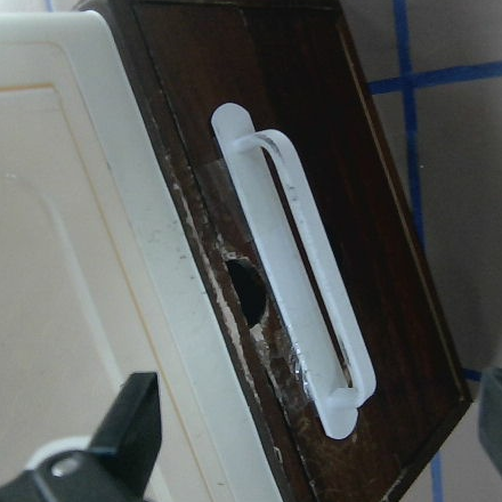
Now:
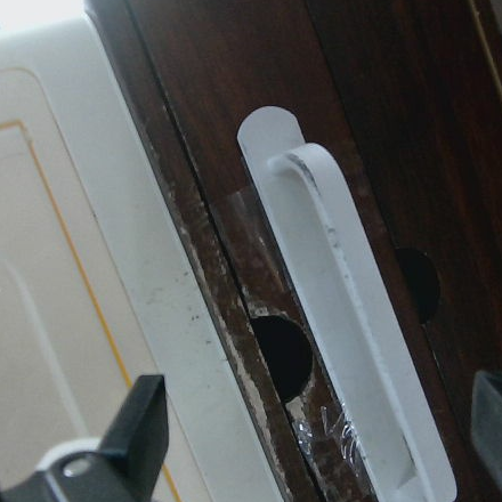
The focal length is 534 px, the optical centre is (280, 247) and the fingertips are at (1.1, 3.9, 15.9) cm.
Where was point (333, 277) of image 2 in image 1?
[281, 232]
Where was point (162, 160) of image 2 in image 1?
[161, 130]
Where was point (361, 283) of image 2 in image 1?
[312, 226]
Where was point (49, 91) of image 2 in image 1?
[75, 66]
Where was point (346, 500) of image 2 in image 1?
[294, 405]
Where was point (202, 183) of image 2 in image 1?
[188, 152]
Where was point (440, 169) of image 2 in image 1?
[337, 168]
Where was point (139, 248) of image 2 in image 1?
[142, 197]
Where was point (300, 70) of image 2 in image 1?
[249, 82]
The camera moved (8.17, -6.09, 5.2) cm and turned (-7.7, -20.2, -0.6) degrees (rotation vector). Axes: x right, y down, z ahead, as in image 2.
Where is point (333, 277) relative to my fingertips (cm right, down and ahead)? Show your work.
Same point in image 1: (281, 232)
Lens distortion: small
Without the rotation = (281, 232) rotated by (7.7, 20.2, 0.6) degrees = (480, 156)
Parallax in x = 480 - 333 = 147 px
Pixels from centre = 480 - 280 = 200 px
Depth = (focal length * move right - pixels from centre * move ahead) / parallax = (534 * 8.17 - 200 * 5.2) / 147 = (4362.78 - 1040) / 147 = 3322.78 / 147 = 22.6 cm
Right of the camera = (x - centre x) * depth / focal length = (333 - 280) * 22.6 / 534 = 2.2 cm
Down from the camera = (y - centre y) * depth / focal length = (277 - 247) * 22.6 / 534 = 1.3 cm
Offset = (right, down, depth) - fingertips = (2.2, 1.3, 22.6) - (1.1, 3.9, 15.9) = (1.1, -2.6, 6.7) cm
Between the fingers? no
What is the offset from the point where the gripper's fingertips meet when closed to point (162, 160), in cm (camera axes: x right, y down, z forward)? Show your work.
Same point in image 1: (161, 130)
Lens distortion: small
Without the rotation = (161, 130) rotated by (7.7, 20.2, 0.6) degrees = (353, 54)
Parallax in x = 353 - 162 = 191 px
Pixels from centre = 353 - 280 = 73 px
Depth = (focal length * move right - pixels from centre * move ahead) / parallax = (534 * 8.17 - 73 * 5.2) / 191 = (4362.78 - 379.6) / 191 = 3983.18 / 191 = 20.9 cm
Right of the camera = (x - centre x) * depth / focal length = (162 - 280) * 20.9 / 534 = -4.6 cm
Down from the camera = (y - centre y) * depth / focal length = (160 - 247) * 20.9 / 534 = -3.4 cm
Offset = (right, down, depth) - fingertips = (-4.6, -3.4, 20.9) - (1.1, 3.9, 15.9) = (-5.7, -7.3, 5.0) cm
Between the fingers? no
